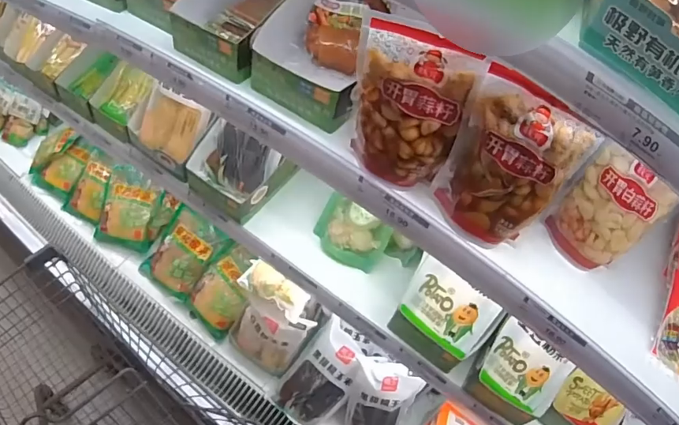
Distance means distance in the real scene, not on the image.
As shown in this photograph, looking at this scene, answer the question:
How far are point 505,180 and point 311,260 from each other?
0.441 meters

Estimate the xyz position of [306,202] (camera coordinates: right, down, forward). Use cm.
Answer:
(-6.2, -1.9, 91.1)

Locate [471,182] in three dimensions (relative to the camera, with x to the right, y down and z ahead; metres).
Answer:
(0.147, -0.034, 0.522)

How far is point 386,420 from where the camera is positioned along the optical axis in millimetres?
962

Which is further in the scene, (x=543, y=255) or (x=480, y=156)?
(x=543, y=255)

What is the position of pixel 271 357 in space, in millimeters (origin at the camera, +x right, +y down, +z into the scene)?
(-144, 313, 1013)

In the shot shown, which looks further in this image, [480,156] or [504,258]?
[504,258]

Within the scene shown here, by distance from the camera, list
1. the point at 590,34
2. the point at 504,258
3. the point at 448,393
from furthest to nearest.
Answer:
the point at 448,393 → the point at 504,258 → the point at 590,34

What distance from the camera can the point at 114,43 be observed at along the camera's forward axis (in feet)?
2.218

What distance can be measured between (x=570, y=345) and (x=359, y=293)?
40.0cm

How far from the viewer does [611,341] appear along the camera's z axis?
514 millimetres

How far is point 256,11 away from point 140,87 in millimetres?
430

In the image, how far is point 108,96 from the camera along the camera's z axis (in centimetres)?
95.6

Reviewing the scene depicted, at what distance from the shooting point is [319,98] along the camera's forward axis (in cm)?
57.2

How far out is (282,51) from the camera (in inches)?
25.68

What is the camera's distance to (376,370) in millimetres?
942

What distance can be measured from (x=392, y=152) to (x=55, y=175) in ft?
3.563

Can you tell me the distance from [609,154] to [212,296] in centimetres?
88.4

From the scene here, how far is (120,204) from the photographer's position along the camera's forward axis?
116.6 cm

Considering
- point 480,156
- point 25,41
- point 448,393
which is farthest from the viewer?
point 25,41

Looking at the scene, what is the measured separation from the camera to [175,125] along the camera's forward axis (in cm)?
85.9

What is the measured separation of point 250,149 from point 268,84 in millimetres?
255

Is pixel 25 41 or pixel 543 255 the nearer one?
pixel 543 255
